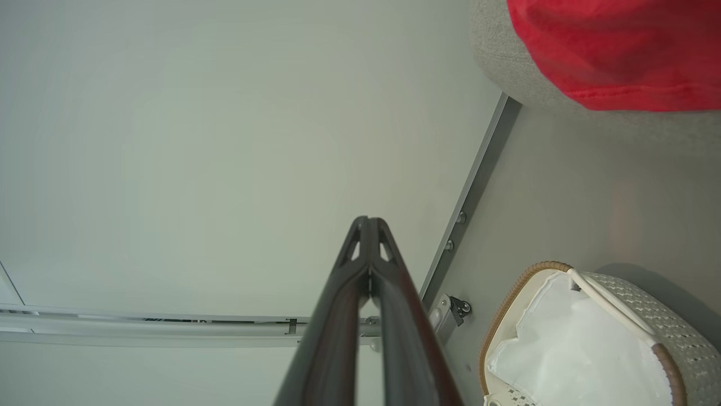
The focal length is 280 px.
Prompt: what depth is the spot at (88, 91) at
[m] Use a full sentence.
Response: From the lens, the spot at (88, 91) is about 0.494 m away.

Prompt: the spot at (560, 186) further from lens than the spot at (461, 276)
Reply YES or NO.
Response: NO

Prompt: Is the spot at (135, 313) at a shallower depth than the spot at (599, 147)? Reply YES or NO.
Response: NO

Prompt: What's the distance from my viewpoint to the spot at (599, 138)? [m] Use a full sentence.
Response: The distance between the lens and the spot at (599, 138) is 0.467 m.

Prompt: what depth is the spot at (196, 58) at
[m] Use a full sentence.
Response: The depth of the spot at (196, 58) is 0.505 m.

Prompt: Distance, the spot at (560, 186) to the spot at (461, 276)? [m] Use a full sentence.
Response: A straight line from the spot at (560, 186) to the spot at (461, 276) would be 0.394 m long.

